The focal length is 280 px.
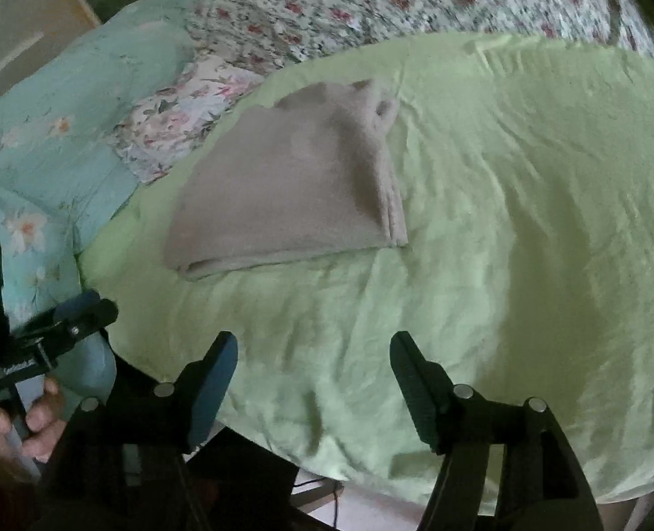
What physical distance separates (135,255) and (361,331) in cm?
39.2

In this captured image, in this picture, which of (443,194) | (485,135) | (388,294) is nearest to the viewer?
(388,294)

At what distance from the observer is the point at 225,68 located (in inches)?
22.81

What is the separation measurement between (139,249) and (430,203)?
16.81 inches

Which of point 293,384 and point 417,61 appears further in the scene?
point 417,61

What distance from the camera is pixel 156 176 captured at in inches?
22.59

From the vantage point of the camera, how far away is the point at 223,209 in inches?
9.77

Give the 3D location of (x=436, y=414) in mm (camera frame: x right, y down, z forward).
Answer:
(33, 44, 70)

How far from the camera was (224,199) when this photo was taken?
0.253 metres

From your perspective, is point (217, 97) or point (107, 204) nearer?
point (107, 204)

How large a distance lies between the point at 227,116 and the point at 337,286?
59.5 centimetres

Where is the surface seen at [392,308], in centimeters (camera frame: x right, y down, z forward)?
(4.2, 2.7, 17.4)

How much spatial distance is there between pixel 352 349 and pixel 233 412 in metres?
0.102

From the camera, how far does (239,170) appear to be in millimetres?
261

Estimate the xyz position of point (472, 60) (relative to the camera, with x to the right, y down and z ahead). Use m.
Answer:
(0.255, -0.348, 0.328)

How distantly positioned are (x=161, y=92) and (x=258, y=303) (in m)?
0.704

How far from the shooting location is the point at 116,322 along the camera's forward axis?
0.986 ft

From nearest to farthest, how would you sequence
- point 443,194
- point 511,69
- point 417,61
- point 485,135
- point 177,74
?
point 443,194 < point 485,135 < point 511,69 < point 417,61 < point 177,74

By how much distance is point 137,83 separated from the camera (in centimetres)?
48.1

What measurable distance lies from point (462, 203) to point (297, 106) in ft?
0.844

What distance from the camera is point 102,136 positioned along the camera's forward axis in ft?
1.508

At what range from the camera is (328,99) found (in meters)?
0.292

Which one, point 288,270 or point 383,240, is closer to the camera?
point 383,240
